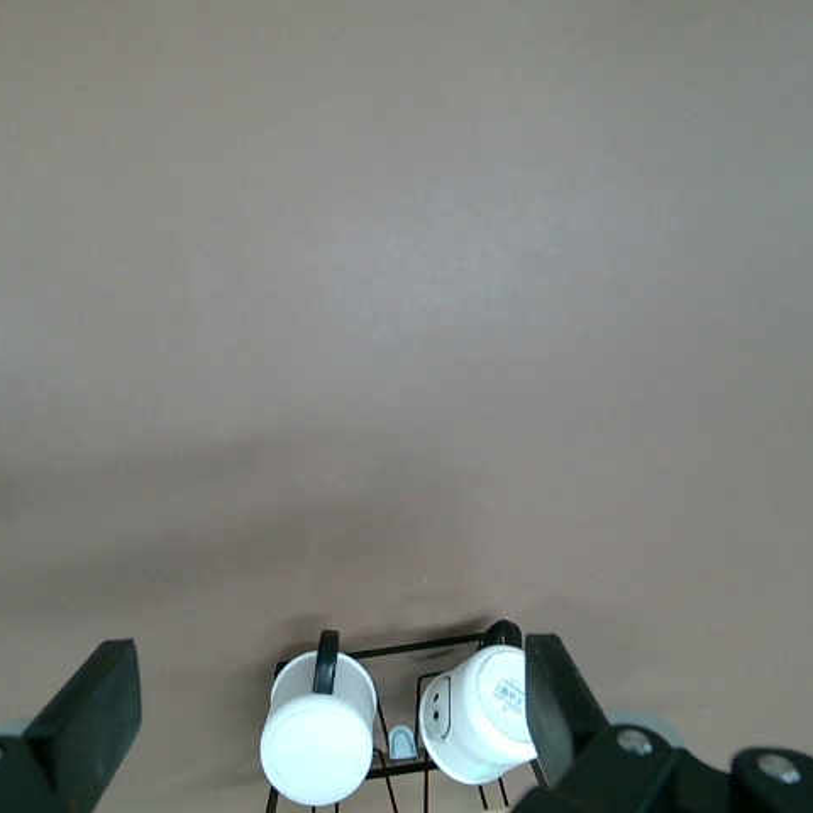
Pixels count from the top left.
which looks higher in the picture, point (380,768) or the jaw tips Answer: the jaw tips
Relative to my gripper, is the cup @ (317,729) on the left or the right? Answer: left
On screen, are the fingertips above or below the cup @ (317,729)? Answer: above
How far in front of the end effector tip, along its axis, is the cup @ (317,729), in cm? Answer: 30.8
